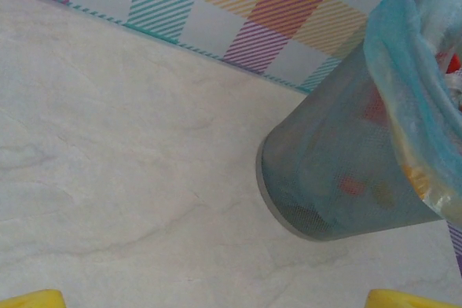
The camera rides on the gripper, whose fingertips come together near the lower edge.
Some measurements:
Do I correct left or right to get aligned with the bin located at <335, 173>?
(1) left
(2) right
2
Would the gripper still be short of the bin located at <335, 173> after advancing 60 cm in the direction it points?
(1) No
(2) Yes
1
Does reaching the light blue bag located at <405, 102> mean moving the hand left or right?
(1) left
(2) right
2
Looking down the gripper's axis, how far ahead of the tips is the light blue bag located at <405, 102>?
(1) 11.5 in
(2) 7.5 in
2
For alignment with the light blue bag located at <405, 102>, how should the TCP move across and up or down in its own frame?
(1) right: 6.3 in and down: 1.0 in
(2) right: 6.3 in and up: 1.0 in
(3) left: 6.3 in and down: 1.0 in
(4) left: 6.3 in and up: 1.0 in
2
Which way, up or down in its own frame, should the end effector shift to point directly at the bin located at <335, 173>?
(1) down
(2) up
1
